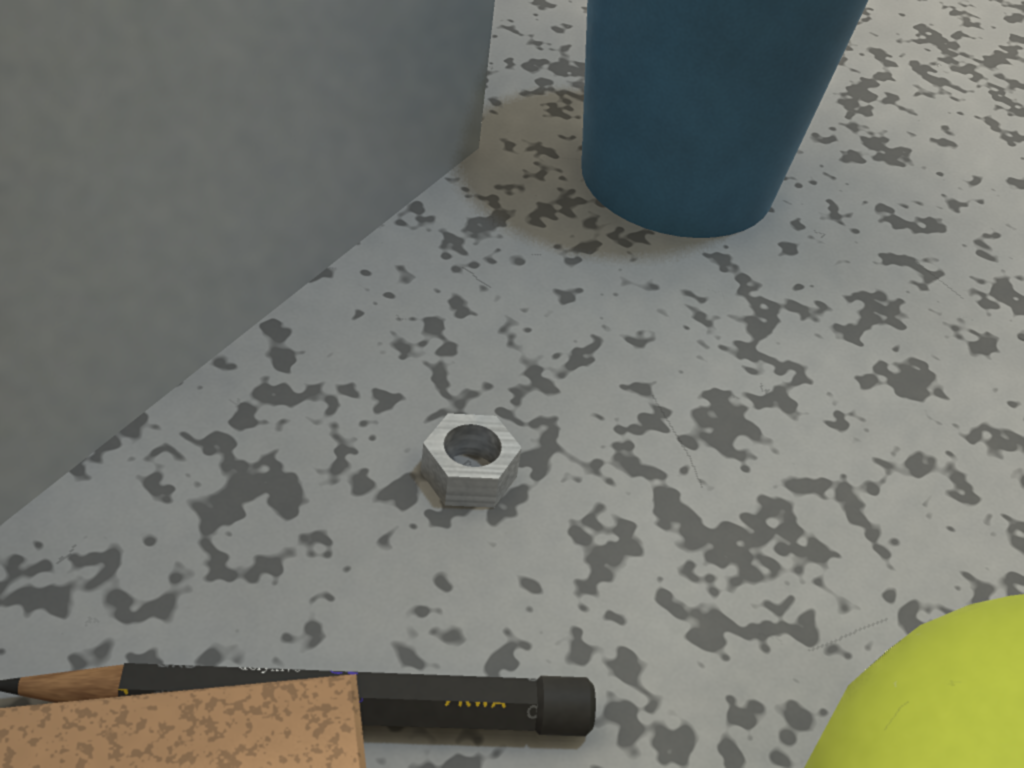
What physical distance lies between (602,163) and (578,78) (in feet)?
0.197

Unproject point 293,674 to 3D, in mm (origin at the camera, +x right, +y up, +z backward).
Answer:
(-34, -45, -195)

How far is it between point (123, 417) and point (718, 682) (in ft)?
0.394

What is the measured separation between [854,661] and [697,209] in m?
0.119

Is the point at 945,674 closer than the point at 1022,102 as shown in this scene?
Yes

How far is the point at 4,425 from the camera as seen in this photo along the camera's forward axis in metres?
0.209

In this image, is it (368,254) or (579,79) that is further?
(579,79)

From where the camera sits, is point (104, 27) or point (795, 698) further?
point (795, 698)

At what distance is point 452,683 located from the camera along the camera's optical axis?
197 millimetres

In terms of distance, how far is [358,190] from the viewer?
277 mm

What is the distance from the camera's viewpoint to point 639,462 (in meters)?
0.247

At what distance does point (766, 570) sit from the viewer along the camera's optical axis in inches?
9.10

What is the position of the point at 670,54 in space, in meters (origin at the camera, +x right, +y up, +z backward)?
(0.034, 0.070, -0.266)

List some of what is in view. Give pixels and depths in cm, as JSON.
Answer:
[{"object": "nut", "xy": [471, 442], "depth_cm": 24.1}]

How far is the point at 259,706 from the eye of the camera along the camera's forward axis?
140 millimetres

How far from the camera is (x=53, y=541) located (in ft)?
0.716

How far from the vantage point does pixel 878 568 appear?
23.5 centimetres

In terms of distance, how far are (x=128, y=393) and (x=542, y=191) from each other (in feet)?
0.394
